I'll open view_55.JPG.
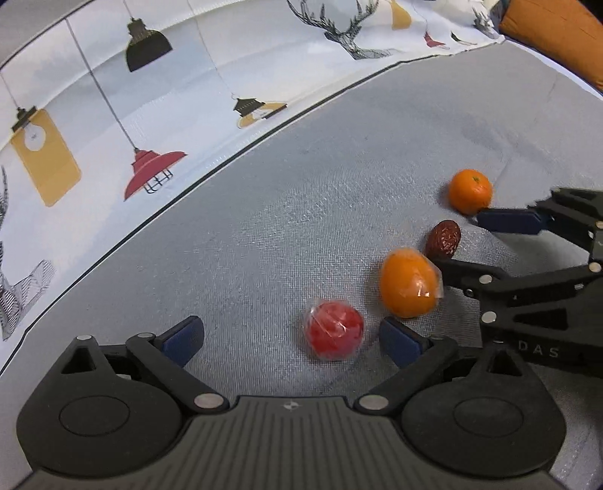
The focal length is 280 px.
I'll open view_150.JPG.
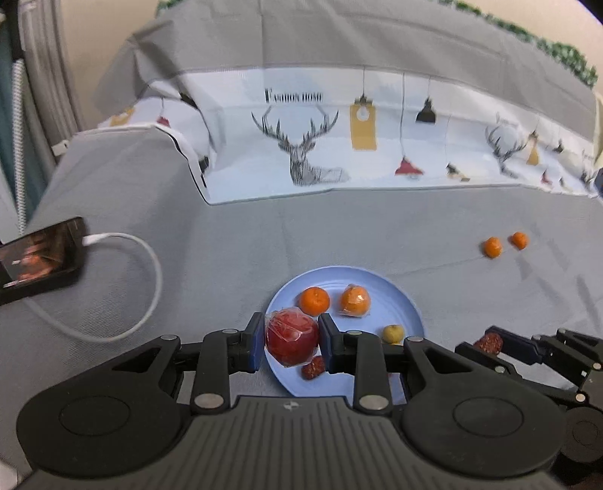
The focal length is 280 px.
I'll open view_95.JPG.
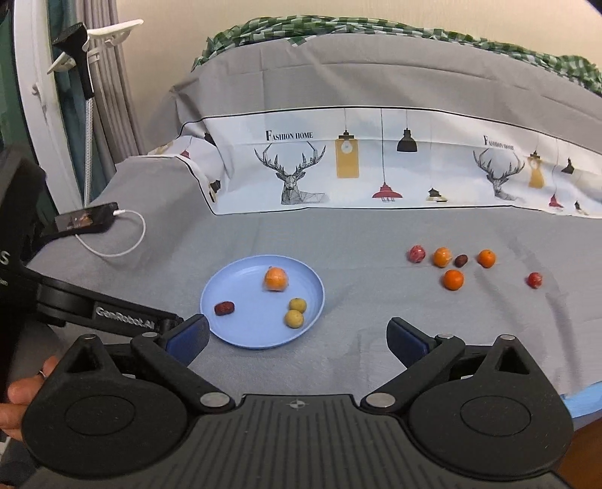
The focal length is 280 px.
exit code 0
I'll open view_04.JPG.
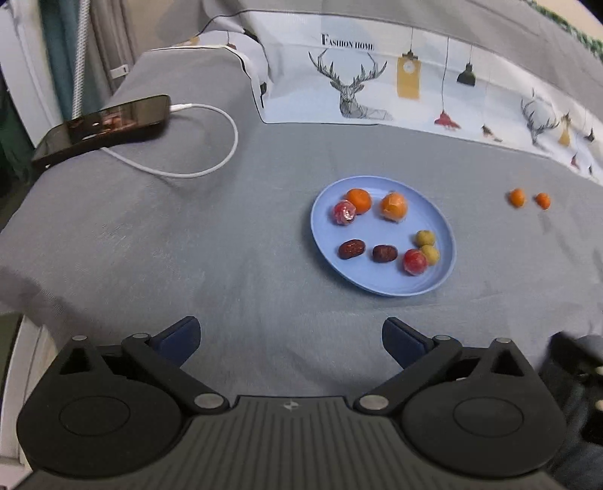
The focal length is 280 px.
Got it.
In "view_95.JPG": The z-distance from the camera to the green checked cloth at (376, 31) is 59.9 centimetres.
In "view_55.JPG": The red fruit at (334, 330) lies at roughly 13.4 centimetres from the camera.
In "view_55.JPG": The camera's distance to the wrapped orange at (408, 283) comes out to 13.8 centimetres.
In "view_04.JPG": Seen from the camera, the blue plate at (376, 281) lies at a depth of 32.3 centimetres.
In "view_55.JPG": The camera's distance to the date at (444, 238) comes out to 16.4 centimetres.
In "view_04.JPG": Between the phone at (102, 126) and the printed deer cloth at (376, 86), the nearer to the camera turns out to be the phone.
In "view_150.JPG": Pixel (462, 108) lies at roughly 54.9 centimetres from the camera.
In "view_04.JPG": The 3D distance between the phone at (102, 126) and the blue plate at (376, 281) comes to 35.4 centimetres.
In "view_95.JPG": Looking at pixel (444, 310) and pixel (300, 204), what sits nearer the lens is pixel (444, 310).
